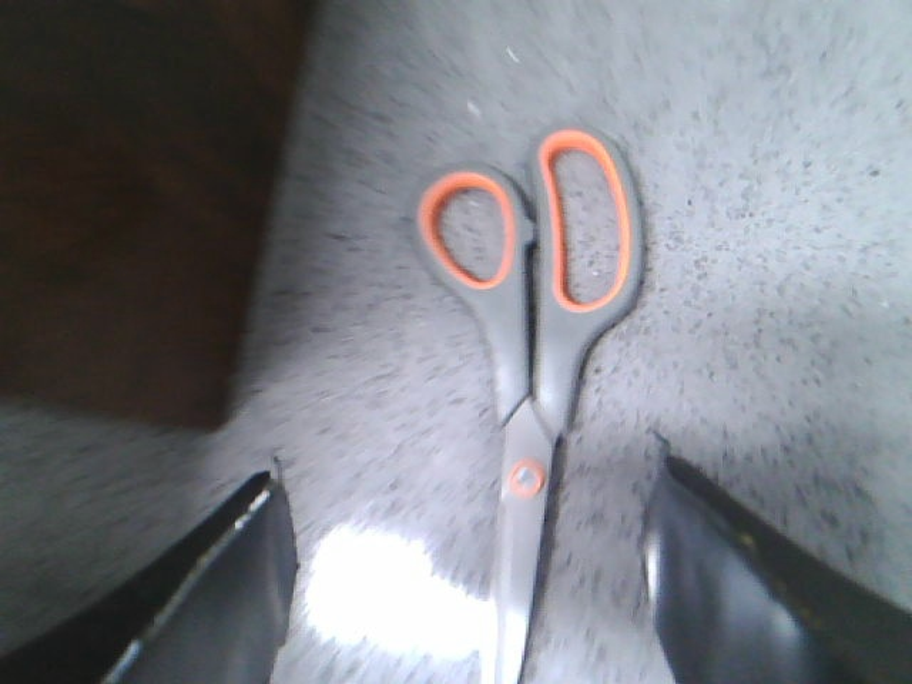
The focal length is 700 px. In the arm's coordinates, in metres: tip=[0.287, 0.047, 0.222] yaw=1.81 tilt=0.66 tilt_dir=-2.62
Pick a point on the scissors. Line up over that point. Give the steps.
Scissors: at (535, 315)
Going straight down, the gripper lands at: (539, 515)
Gap right in the image ≈ 0.003 m
Gap up in the image ≈ 0.065 m
Image right, in the arm's axes = (cos(yaw), sin(yaw)) = (cos(1.81), sin(1.81)) = (-0.237, 0.972)
Image up, in the arm's axes = (-sin(yaw), cos(yaw)) = (-0.972, -0.237)
Move = gap right * image right + gap up * image up = 0.003 * (-0.237, 0.972) + 0.065 * (-0.972, -0.237) = (-0.064, -0.012) m
Target = tip + move = (0.287, 0.047) + (-0.064, -0.012) = (0.223, 0.035) m
Distance to move = sqrt((-0.064)^2 + (-0.012)^2) = 0.065 m
Lined up already (within 0.02 m)? 0.065 >= 0.02, so no
